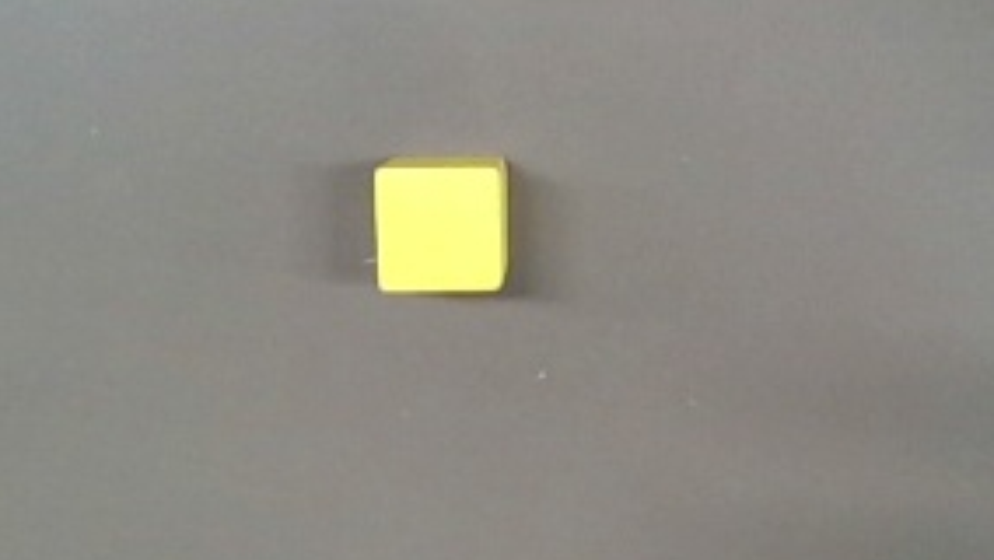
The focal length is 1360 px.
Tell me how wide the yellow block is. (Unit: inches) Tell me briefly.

Side to side, the width of the yellow block is about 2.0 inches.

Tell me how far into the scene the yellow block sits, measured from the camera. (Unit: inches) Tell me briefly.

The camera sees the yellow block at a depth of 21.0 inches.

